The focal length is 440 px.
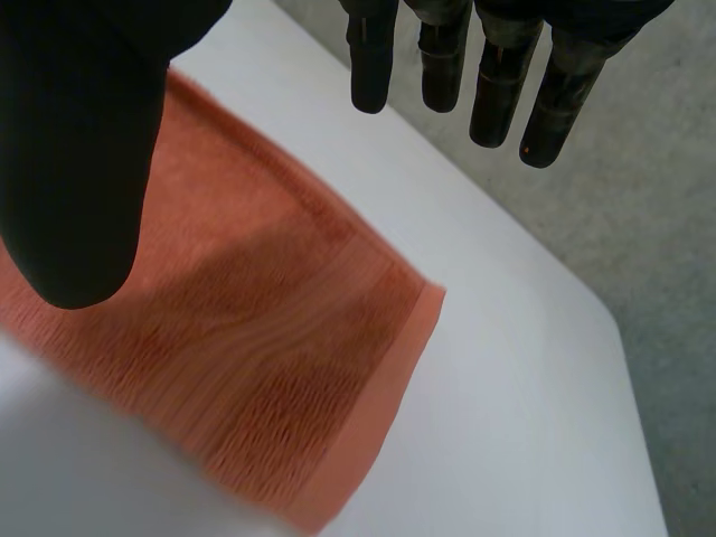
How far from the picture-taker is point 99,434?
5.55 inches

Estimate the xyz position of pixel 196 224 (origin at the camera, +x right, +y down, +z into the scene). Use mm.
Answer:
(-80, -21, 224)

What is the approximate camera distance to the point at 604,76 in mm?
514

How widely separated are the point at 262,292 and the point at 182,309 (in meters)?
0.043

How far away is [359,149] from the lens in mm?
440

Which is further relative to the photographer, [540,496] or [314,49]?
[314,49]

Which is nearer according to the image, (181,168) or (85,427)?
(85,427)

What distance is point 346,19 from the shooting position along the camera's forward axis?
599 mm

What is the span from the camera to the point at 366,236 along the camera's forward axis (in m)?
0.297

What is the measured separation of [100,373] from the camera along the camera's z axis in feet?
0.493

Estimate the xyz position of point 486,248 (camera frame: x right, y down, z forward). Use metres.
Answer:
(0.139, -0.017, 0.464)

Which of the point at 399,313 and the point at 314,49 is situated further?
the point at 314,49

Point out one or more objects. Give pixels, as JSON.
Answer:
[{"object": "smooth hem band", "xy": [380, 413]}]

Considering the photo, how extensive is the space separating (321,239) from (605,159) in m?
0.449

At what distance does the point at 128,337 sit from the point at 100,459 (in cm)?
4.3

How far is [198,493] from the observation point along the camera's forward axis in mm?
147

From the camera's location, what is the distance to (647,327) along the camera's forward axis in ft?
1.992

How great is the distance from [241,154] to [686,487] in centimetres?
81.7
